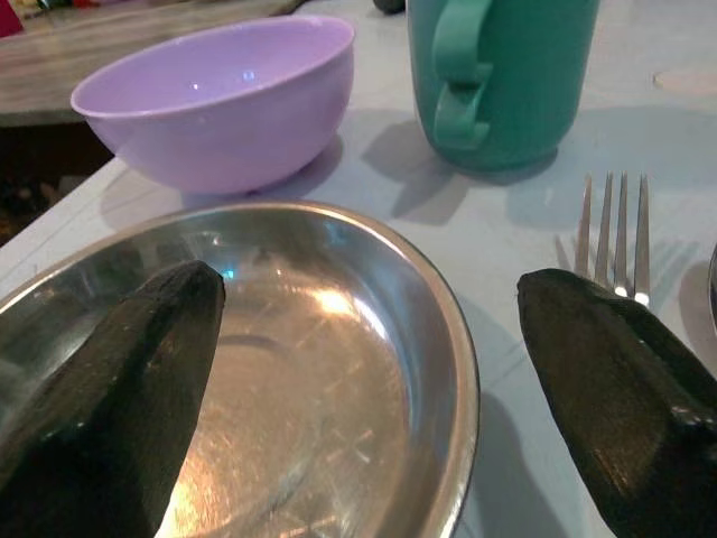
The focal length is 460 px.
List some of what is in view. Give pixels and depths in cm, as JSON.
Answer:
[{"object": "fork", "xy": [622, 241], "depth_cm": 16.8}]

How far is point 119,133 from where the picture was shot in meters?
0.19

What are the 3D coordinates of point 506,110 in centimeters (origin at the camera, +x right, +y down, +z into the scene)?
(6.1, -6.4, 18.9)

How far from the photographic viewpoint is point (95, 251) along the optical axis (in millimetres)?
171

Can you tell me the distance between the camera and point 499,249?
18.0 centimetres

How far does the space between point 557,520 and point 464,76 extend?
0.468ft

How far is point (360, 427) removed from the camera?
13.0 centimetres

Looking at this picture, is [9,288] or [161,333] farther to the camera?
[9,288]

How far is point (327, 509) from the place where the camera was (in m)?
0.12

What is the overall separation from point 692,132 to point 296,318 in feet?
0.70

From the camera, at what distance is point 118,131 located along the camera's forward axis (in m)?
0.19

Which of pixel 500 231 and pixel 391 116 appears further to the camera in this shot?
pixel 391 116

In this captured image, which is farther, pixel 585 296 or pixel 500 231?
pixel 500 231

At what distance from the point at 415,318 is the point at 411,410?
0.086ft

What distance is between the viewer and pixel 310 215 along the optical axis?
0.17m

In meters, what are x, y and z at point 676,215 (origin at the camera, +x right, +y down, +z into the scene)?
(0.121, -0.019, 0.174)

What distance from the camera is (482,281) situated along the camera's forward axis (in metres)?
0.17

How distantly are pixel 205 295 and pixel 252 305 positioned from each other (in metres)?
0.09
